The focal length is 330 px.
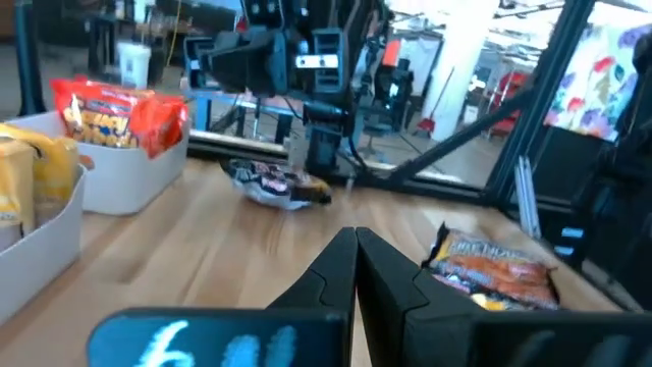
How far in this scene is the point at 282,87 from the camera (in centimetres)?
31.1

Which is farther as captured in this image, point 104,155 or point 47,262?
point 104,155

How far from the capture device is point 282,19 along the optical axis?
0.329 meters

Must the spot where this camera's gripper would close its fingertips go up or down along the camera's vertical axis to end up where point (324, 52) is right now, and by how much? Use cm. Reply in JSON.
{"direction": "up", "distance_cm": 14.5}

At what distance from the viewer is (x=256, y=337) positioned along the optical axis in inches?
1.39

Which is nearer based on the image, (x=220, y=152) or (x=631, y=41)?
(x=220, y=152)

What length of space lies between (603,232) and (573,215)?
0.296 feet

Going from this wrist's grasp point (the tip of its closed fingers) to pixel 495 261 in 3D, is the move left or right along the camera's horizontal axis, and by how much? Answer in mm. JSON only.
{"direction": "right", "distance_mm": 181}

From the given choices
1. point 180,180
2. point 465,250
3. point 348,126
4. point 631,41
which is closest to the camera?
point 465,250

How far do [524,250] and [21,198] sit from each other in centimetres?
58.6

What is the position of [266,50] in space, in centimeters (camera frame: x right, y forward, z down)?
(-5.7, 30.1, -12.4)

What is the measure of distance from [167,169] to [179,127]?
5.9cm

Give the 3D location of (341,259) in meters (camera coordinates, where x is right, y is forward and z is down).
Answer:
(0.003, 0.080, 0.018)

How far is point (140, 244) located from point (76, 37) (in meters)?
5.622

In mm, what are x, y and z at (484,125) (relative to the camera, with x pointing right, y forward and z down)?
(281, 590, -108)

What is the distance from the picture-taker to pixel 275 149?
2.211 feet

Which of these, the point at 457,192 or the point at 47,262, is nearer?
the point at 47,262

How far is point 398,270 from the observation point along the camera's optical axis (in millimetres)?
74

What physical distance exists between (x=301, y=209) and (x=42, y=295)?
293 mm

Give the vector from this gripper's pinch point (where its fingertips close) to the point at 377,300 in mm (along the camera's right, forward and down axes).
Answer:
(1, -32, 8)

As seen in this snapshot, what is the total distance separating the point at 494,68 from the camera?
15.456 feet

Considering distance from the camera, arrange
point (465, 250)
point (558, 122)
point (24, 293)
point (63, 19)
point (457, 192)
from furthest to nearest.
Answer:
point (63, 19) → point (558, 122) → point (457, 192) → point (465, 250) → point (24, 293)

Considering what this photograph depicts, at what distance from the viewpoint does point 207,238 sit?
0.362 meters

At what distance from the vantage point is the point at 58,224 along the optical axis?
0.818 feet

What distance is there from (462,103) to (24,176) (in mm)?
5329

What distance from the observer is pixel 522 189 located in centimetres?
59.9

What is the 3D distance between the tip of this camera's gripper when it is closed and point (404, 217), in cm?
42.7
